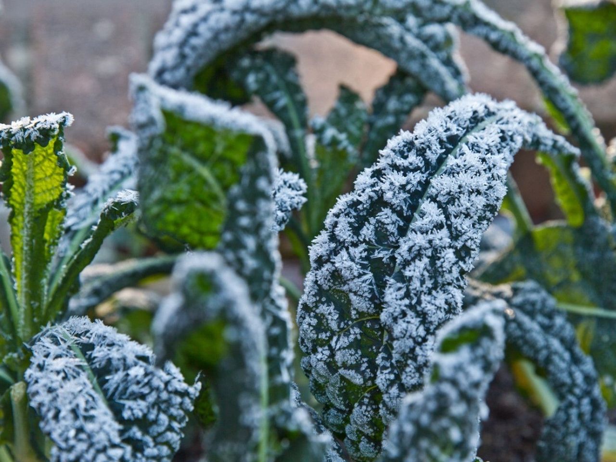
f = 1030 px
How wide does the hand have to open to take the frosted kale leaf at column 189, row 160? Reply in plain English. My estimate is 2.6 in.
